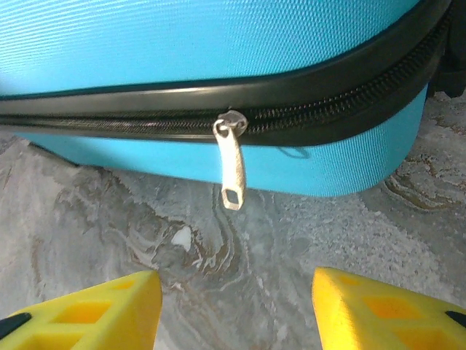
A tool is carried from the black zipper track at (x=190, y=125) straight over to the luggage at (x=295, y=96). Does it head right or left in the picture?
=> right
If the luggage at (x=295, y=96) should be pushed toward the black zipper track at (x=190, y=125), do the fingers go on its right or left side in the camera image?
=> right
